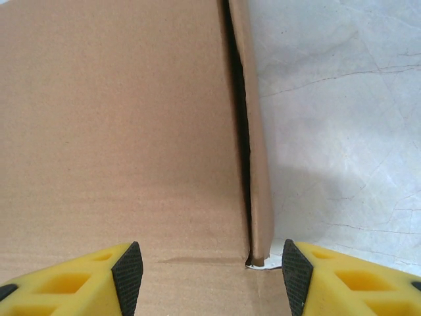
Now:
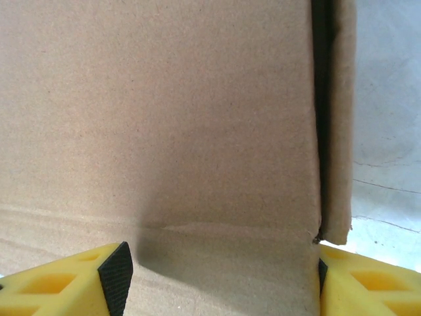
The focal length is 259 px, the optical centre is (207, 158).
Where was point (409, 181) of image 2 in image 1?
hidden
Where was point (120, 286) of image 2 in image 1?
on the gripper
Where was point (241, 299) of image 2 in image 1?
out of view
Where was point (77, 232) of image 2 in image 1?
hidden
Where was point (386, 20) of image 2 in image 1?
[302, 160]
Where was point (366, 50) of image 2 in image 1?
[292, 175]
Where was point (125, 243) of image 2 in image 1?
on the gripper
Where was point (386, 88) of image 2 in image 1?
[304, 199]
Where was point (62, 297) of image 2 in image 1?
on the gripper
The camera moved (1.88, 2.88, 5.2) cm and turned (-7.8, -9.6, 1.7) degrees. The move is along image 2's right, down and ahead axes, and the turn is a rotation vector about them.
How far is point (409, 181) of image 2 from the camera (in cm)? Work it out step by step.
Match in image 1: hidden, so can't triangulate
Depth by eye: about 10.1 cm
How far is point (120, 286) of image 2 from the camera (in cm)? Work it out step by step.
Match in image 1: it moves with the camera, so can't triangulate
Depth by eye: about 8.4 cm
